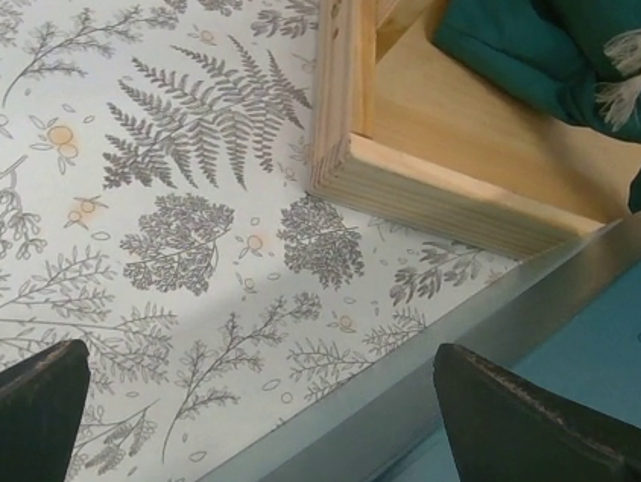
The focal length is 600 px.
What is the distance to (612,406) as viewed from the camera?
0.669 feet

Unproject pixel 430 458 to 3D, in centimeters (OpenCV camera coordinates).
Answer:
(3.0, 5.9, 16.2)

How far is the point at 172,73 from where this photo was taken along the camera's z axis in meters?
0.362

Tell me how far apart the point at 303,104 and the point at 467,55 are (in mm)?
158

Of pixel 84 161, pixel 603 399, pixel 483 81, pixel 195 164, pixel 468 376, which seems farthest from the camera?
pixel 483 81

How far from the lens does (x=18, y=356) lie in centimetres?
26.1

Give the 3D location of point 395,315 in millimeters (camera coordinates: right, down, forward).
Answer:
(46, 47, 377)

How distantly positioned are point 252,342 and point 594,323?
0.172 metres

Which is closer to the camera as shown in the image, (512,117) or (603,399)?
(603,399)

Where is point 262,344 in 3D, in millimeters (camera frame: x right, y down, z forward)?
(-32, 57, 324)

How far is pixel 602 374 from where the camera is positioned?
0.680 feet

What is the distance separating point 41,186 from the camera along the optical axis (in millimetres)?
296

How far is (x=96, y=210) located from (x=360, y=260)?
0.163m

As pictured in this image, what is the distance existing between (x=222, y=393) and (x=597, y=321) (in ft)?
0.586

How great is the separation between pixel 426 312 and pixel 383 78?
17.4 cm

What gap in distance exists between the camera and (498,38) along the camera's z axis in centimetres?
47.5

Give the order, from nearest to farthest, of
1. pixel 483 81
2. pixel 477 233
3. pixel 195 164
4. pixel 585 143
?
pixel 195 164 < pixel 477 233 < pixel 483 81 < pixel 585 143

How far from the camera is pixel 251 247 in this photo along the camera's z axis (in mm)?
344

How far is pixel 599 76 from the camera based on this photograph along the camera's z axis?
0.458 m

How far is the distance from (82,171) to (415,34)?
0.291 m

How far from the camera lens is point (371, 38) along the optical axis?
1.245 ft

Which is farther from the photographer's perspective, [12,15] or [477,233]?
[477,233]

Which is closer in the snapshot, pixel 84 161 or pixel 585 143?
pixel 84 161
